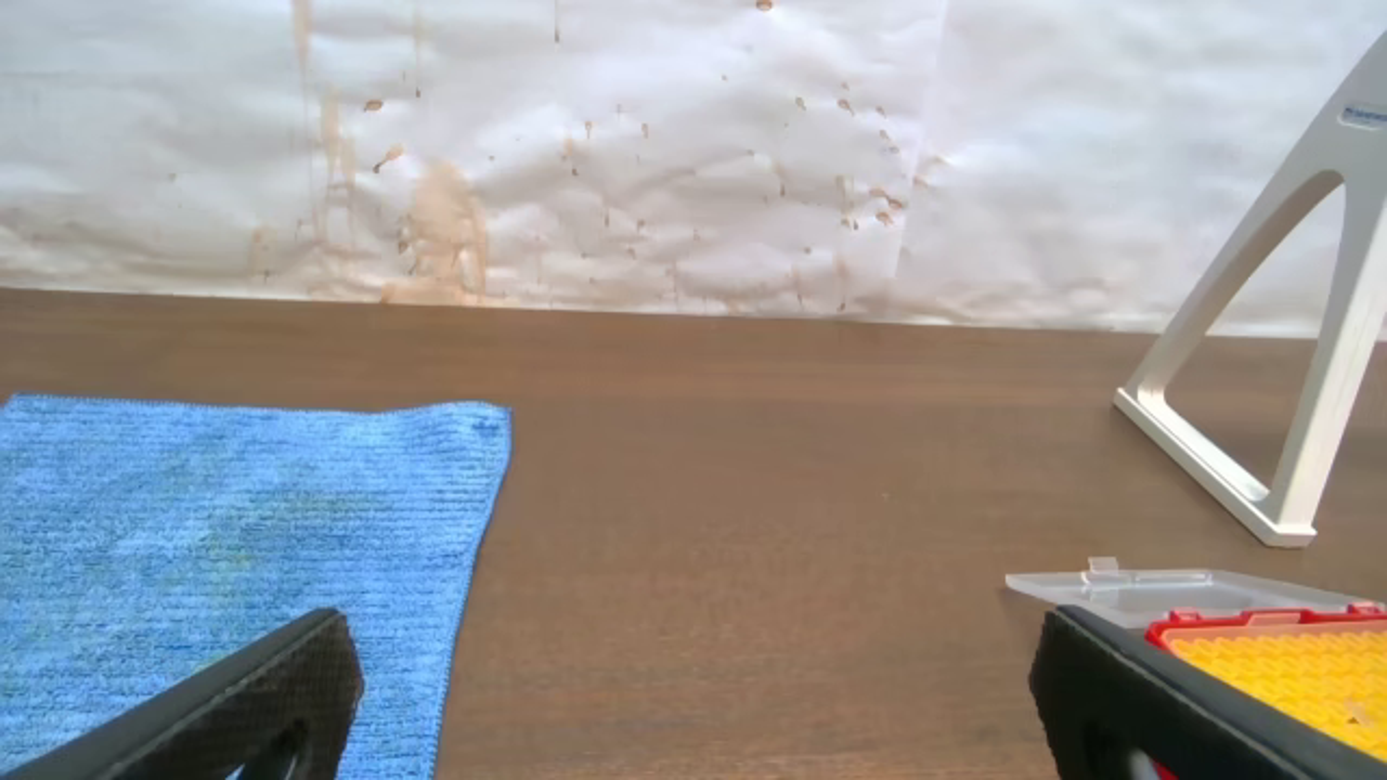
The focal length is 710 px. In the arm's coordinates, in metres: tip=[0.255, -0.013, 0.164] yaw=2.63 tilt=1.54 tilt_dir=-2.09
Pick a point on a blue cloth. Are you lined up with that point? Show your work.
Blue cloth: pixel (219, 544)
Going straight down, the gripper lands: below the picture
Error right in the picture ≈ -0.208 m
Error up in the picture ≈ 0.168 m
Picture right, in the arm's axes = (cos(yaw), sin(yaw)) = (cos(2.63), sin(2.63)) = (-0.872, 0.490)
Picture up, in the arm's axes = (-sin(yaw), cos(yaw)) = (-0.490, -0.872)
Move = error right · picture right + error up · picture up = -0.208 · (-0.872, 0.490) + 0.168 · (-0.490, -0.872) = (0.099, -0.248) m
Goal = tip + move = (0.255, -0.013) + (0.099, -0.248) = (0.354, -0.261) m
Distance to move = √(0.099² + (-0.248)²) = 0.267 m
Lined up (within 0.02 m)? 0.267 ≥ 0.02, so no
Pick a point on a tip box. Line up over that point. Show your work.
Tip box: pixel (1284, 659)
Going straight down, the gripper lands: below the picture
Error right in the picture ≈ 0.228 m
Error up in the picture ≈ 0.126 m
Picture right, in the arm's axes = (cos(yaw), sin(yaw)) = (cos(2.63), sin(2.63)) = (-0.872, 0.490)
Picture up, in the arm's axes = (-sin(yaw), cos(yaw)) = (-0.490, -0.872)
Move = error right · picture right + error up · picture up = 0.228 · (-0.872, 0.490) + 0.126 · (-0.490, -0.872) = (-0.261, 0.002) m
Goal = tip + move = (0.255, -0.013) + (-0.261, 0.002) = (-0.006, -0.011) m
Distance to move = √((-0.261)² + 0.002²) = 0.261 m
Lined up before moving (within 0.02 m)? 0.261 ≥ 0.02, so no
